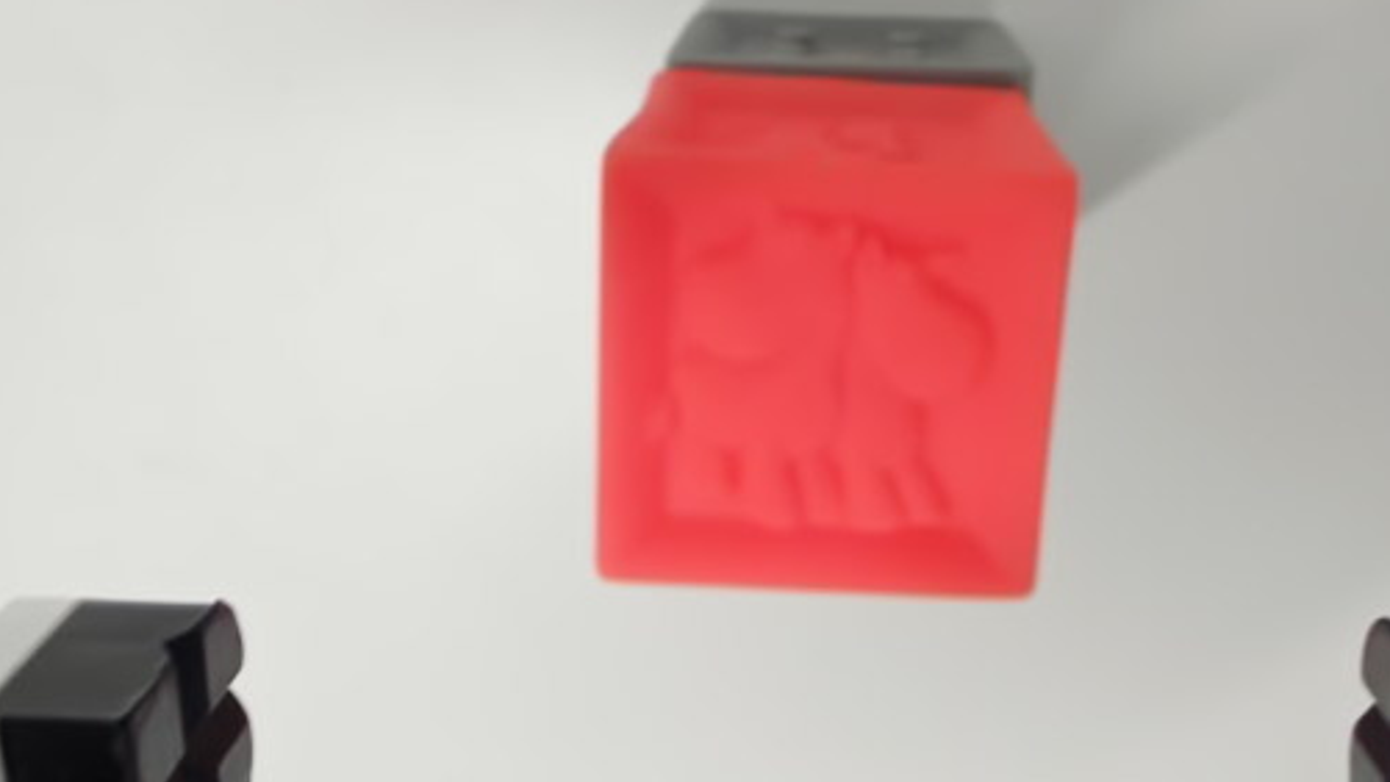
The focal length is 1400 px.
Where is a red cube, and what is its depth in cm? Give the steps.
Pixel: (836, 250)
Endpoints: (604, 322), (1059, 342)
Size in the image = √((1059 - 604)² + (342 - 322)²) = 455 px
Physical size ≈ 5.3 cm
Depth = focal length · physical size / size in the image = 1400 · 5.3 / 455 = 16.3 cm
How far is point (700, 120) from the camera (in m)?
0.174
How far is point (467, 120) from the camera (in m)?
0.264
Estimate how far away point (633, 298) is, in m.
0.161
